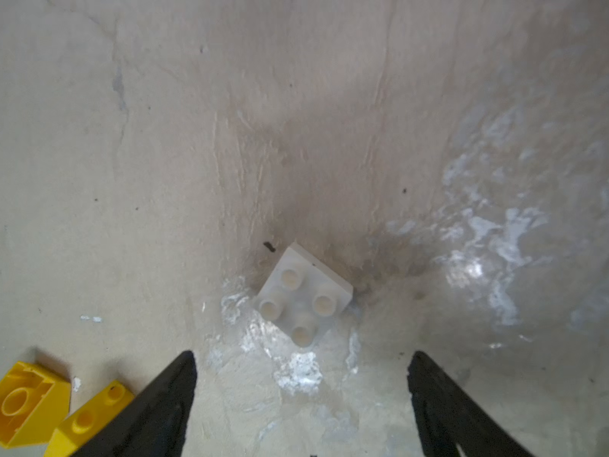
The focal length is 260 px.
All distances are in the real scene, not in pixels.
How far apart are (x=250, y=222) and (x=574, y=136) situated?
4.65 inches

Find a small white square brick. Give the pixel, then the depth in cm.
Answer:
(305, 294), 10.1 cm

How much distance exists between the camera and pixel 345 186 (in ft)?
0.334

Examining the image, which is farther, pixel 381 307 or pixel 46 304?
pixel 46 304

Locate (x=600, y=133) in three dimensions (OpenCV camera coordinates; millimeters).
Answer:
(93, -28, 81)

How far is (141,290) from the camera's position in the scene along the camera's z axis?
5.35 inches

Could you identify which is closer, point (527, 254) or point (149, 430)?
point (149, 430)

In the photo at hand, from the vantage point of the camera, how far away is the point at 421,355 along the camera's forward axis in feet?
0.300

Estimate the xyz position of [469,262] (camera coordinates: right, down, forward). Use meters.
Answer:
(0.062, 0.012, 0.096)

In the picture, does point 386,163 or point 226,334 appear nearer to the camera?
point 386,163

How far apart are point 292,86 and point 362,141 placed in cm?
3.4

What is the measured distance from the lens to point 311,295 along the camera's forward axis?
10.1cm

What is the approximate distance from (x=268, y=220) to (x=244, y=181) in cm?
1.9

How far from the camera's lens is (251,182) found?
4.37 inches

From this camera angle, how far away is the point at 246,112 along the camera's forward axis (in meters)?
0.106

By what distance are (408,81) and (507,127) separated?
0.117 feet

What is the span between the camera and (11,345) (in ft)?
0.561

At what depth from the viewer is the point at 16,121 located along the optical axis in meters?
0.135
